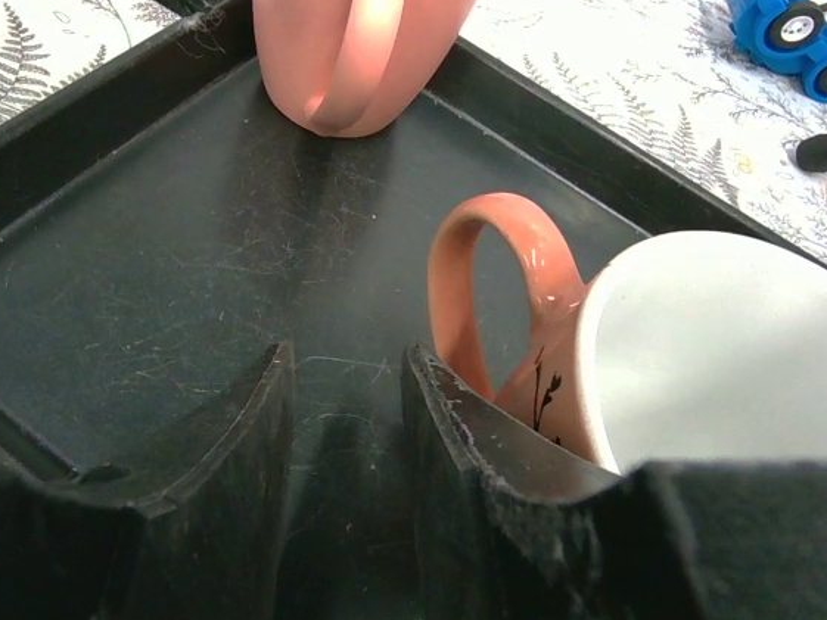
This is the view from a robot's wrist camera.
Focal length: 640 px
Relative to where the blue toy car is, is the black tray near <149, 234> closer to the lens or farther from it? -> Closer
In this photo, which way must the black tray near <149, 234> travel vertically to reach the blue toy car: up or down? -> Up
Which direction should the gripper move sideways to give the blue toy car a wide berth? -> Left
